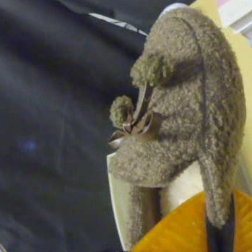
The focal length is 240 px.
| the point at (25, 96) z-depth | 67 cm. |
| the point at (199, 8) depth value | 57 cm. |
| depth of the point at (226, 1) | 34 cm. |
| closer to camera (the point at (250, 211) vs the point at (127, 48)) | The point at (250, 211). |
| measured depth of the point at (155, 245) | 9 cm. |
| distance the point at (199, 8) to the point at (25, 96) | 58 cm. |
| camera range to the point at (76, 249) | 63 cm. |
